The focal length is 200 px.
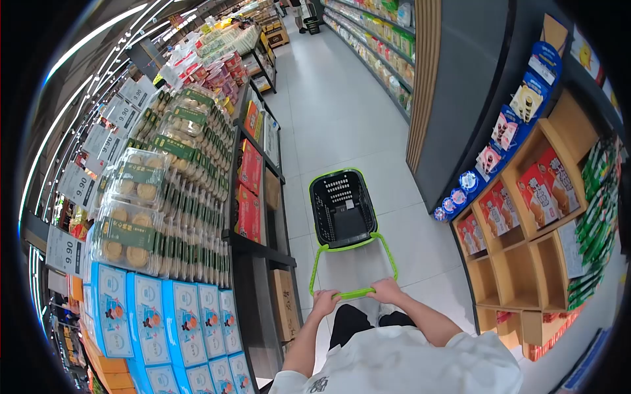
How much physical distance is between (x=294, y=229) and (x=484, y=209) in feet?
5.217

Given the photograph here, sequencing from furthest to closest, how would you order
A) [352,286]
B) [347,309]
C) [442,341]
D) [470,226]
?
[352,286]
[470,226]
[347,309]
[442,341]

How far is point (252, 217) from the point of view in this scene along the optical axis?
1.235 metres

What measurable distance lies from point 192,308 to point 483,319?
6.176 feet

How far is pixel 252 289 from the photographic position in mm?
1113

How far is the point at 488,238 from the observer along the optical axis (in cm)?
95.1

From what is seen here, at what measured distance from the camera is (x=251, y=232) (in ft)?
3.844

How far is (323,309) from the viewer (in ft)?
1.947

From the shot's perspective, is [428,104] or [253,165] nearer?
[428,104]

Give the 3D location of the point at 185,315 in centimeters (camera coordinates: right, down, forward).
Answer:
(-43.3, 31.9, 43.2)

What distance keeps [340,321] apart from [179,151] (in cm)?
103.1

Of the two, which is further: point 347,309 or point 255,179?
point 255,179

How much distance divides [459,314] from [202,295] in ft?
5.880

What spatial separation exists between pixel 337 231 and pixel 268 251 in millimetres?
606

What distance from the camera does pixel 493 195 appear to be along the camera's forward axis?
832 millimetres

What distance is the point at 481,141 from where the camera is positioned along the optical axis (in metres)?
0.615

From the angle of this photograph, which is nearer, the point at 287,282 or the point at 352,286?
the point at 287,282

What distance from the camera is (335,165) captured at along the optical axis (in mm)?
1985

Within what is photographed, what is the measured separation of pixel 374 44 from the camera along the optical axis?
6.555 ft

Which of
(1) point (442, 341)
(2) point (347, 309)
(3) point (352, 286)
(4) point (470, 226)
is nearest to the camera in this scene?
(1) point (442, 341)

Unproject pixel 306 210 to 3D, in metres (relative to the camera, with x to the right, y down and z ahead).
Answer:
(-0.201, 0.000, 1.901)

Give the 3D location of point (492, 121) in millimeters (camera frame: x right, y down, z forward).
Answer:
(612, -332, 505)

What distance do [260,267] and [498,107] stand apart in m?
1.439
